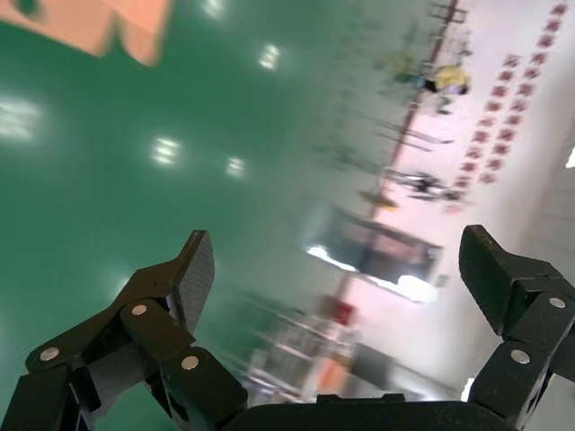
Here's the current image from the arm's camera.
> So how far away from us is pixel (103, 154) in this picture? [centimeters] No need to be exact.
44 centimeters
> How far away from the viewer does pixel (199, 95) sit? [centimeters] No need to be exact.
57 centimeters
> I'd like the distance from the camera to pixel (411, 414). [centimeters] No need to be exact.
6 centimeters
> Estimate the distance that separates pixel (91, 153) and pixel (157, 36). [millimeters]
153 millimeters
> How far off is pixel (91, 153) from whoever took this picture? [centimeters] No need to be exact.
43 centimeters
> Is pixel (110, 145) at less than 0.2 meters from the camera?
no
